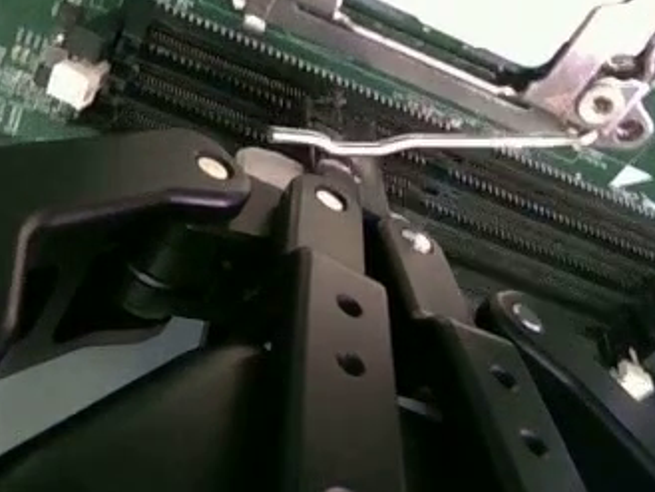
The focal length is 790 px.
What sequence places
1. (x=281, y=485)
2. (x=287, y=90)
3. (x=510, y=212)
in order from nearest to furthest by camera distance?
1. (x=281, y=485)
2. (x=287, y=90)
3. (x=510, y=212)

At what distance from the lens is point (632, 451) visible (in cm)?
10.5

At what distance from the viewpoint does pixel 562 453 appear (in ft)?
0.30

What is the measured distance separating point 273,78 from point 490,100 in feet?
0.14

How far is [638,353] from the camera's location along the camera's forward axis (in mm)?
192

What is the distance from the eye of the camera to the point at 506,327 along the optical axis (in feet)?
0.40

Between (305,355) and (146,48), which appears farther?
(146,48)

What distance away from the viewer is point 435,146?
0.17 m

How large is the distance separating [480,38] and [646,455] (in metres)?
0.08

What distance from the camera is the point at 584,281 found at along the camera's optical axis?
0.626ft

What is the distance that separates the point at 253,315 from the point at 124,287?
19 millimetres

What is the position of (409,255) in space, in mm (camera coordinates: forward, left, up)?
(125, -13, -1)

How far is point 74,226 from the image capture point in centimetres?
9.2

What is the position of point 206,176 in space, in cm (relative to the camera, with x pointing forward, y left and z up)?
(11.2, 1.7, 1.0)

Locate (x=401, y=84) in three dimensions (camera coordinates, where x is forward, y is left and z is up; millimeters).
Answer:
(159, -15, 33)

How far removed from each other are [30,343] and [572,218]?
0.13m

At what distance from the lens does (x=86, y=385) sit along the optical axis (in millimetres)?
153

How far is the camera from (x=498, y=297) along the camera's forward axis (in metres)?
0.13

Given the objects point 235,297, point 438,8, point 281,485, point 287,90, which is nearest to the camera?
point 281,485

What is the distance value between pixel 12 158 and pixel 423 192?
0.10 meters

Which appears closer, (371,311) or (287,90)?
(371,311)

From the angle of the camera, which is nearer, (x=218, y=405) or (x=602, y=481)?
(x=218, y=405)
